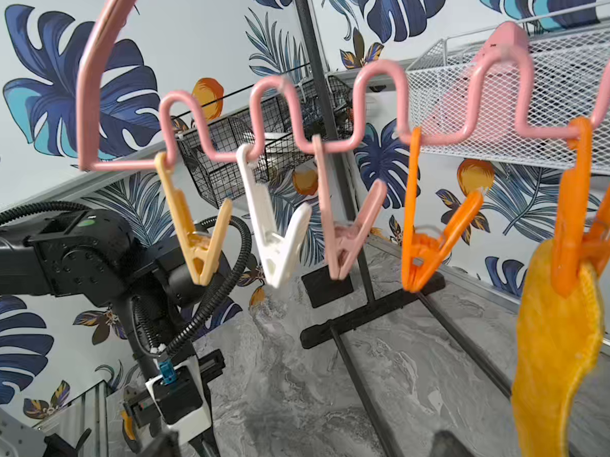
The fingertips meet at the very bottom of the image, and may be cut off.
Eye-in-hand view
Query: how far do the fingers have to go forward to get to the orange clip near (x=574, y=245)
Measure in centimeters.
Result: Looks like 8.0 centimeters.
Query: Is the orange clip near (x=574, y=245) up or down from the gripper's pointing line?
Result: Move up.
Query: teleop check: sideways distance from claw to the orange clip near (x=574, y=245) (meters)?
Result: Estimate: 0.121 meters to the right.
